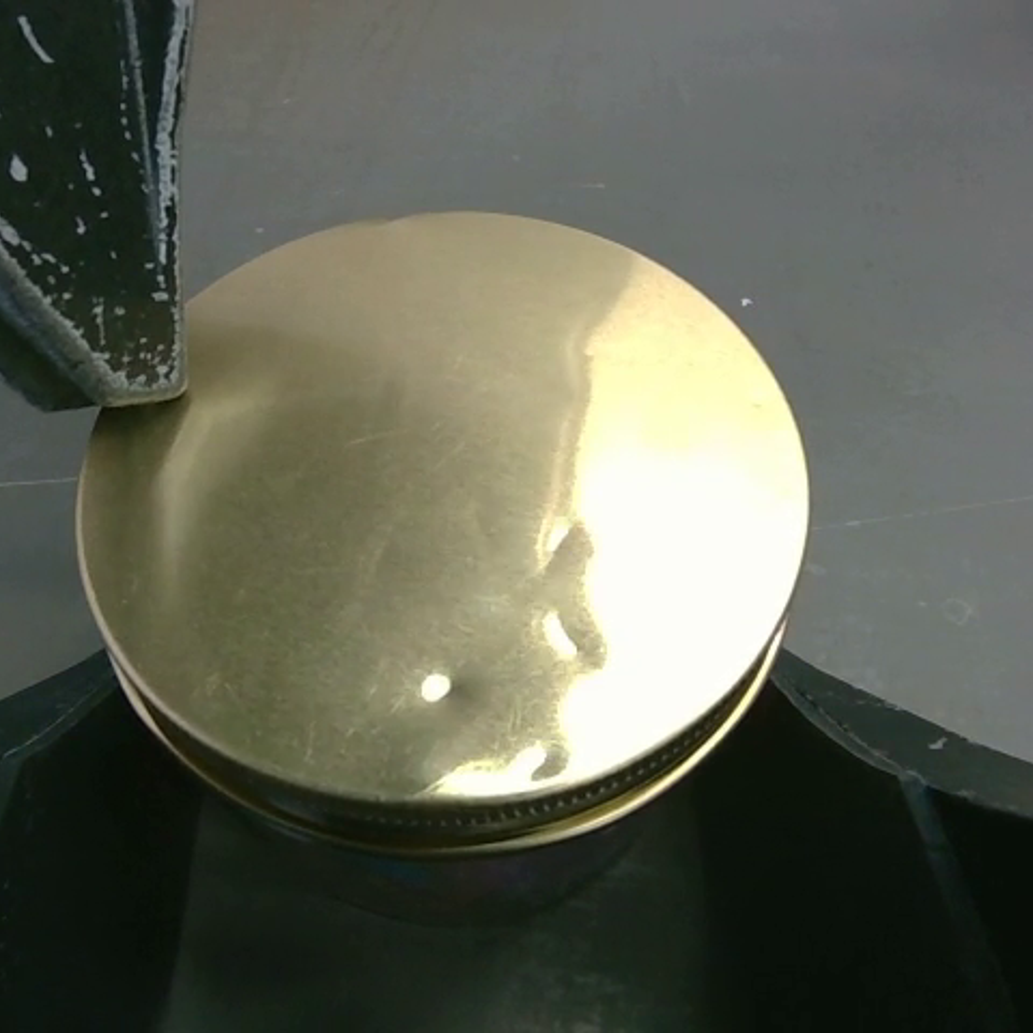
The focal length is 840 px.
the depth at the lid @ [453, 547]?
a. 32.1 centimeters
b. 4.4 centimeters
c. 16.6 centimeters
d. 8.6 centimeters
d.
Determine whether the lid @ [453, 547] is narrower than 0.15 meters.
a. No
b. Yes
b.
